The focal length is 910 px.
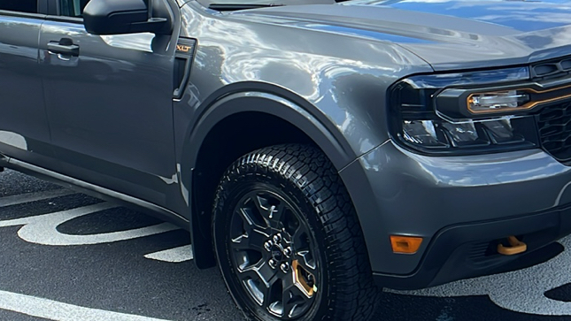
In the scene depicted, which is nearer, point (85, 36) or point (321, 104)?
point (321, 104)

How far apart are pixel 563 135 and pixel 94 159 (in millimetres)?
2308

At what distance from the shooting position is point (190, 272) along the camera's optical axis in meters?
4.65

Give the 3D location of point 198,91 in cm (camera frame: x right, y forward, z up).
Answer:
(-35, 374, 28)

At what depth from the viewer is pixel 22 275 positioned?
4765 millimetres

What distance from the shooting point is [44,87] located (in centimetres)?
472

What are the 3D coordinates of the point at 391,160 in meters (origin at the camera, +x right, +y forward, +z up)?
(0.36, 3.08, 0.00)

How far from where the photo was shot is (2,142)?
5.24 meters

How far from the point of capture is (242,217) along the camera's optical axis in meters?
3.70

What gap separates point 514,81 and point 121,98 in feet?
6.21

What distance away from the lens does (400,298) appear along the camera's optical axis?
417cm

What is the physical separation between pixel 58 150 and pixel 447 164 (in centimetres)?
243

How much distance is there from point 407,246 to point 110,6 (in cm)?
157

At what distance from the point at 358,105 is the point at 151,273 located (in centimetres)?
193

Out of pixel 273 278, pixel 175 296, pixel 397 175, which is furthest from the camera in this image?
pixel 175 296

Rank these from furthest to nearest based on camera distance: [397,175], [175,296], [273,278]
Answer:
[175,296] > [273,278] > [397,175]

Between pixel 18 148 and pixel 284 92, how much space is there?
226cm

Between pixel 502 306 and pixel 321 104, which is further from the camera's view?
pixel 502 306

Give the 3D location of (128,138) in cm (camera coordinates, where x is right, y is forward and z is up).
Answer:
(-72, 423, 10)

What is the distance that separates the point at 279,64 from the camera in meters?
3.43

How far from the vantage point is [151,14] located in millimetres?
4012

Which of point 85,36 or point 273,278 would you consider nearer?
point 273,278

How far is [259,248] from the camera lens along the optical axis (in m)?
3.70
